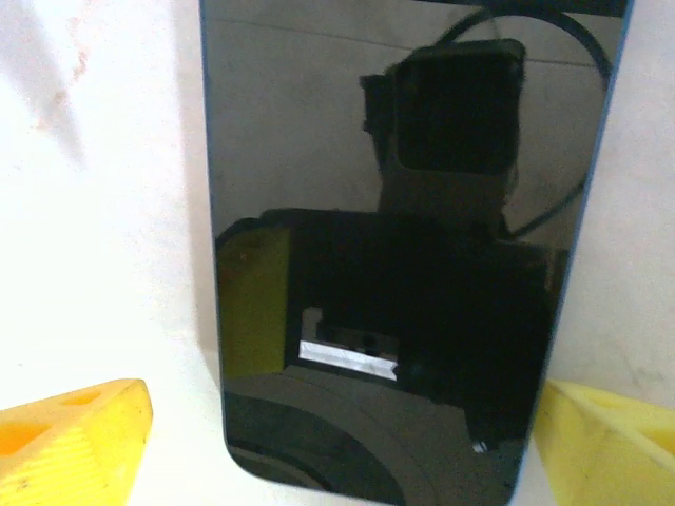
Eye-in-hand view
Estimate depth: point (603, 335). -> approximately 88 millimetres
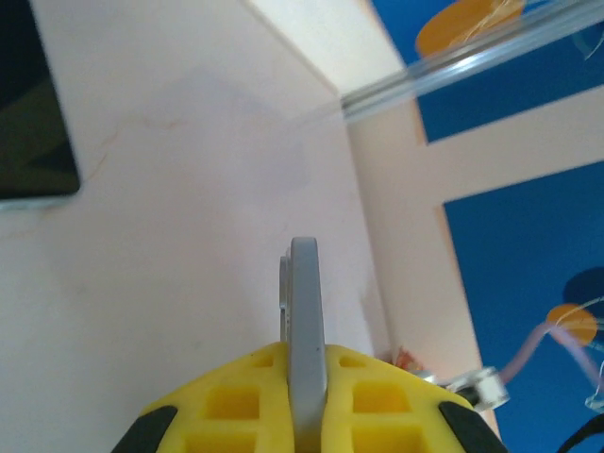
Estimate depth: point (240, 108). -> approximately 393 millimetres
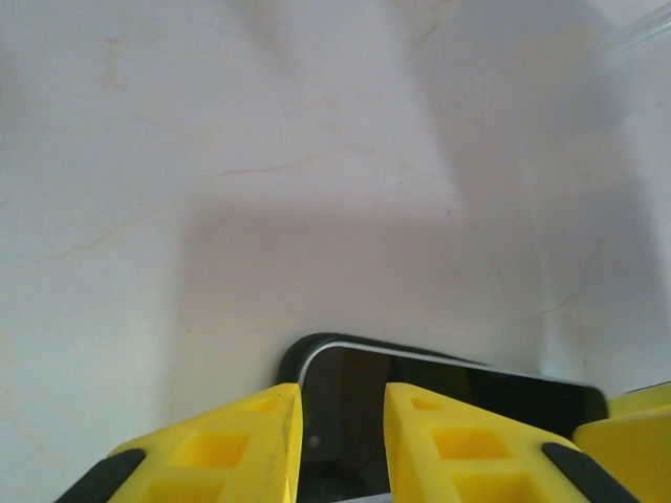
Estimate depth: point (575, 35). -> approximately 285 millimetres
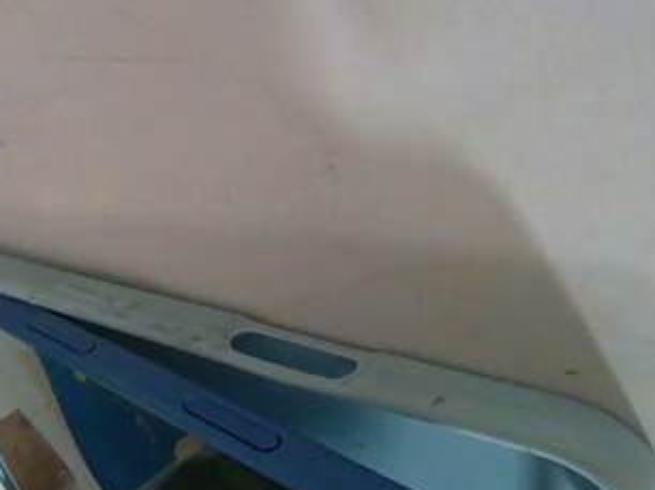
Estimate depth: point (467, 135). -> approximately 99 millimetres
